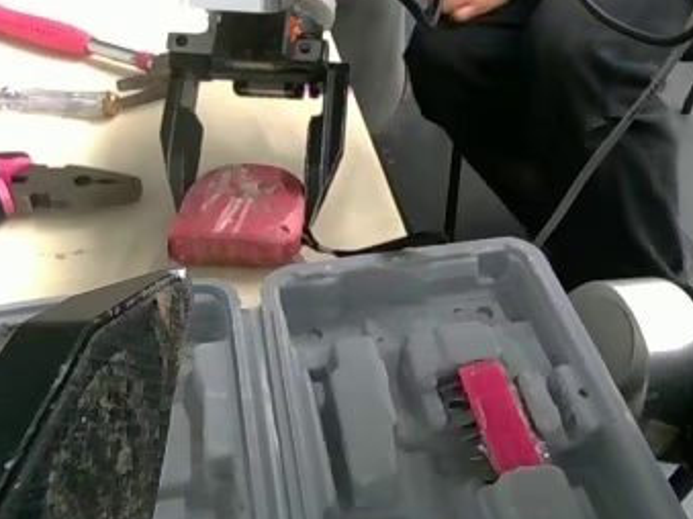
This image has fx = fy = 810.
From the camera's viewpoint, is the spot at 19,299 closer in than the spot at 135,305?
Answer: no
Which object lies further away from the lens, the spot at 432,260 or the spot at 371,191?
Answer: It's the spot at 371,191.
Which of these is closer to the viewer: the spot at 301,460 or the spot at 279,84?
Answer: the spot at 301,460
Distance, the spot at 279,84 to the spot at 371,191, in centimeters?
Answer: They're about 6.8 cm apart.
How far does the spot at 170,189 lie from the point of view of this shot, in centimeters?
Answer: 39.7 cm.
